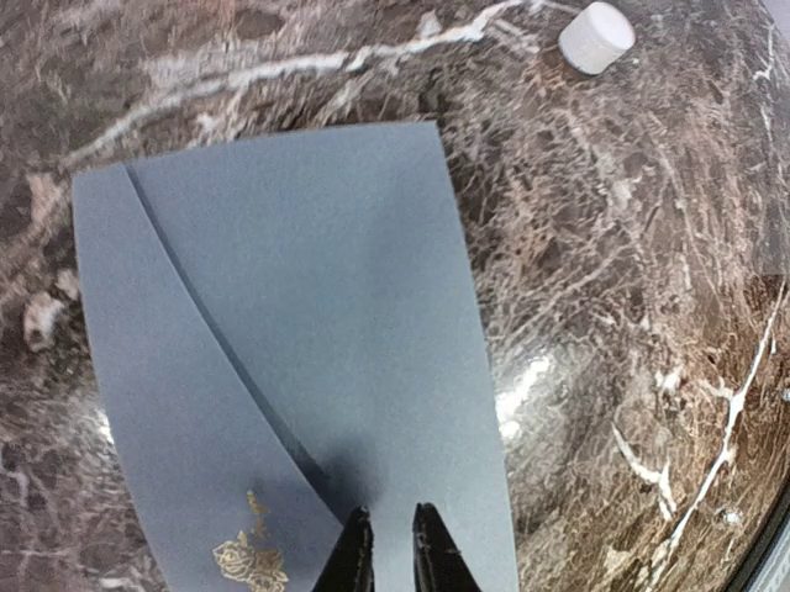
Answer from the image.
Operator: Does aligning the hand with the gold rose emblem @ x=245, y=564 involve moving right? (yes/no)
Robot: no
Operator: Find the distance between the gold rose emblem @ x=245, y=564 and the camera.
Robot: 9.9 cm
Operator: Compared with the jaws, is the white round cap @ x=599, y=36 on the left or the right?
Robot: right
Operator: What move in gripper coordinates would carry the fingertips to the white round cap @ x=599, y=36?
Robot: right by 7.9 cm, up by 12.7 cm, forward by 9.3 cm
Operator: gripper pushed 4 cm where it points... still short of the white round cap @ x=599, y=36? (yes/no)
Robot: yes
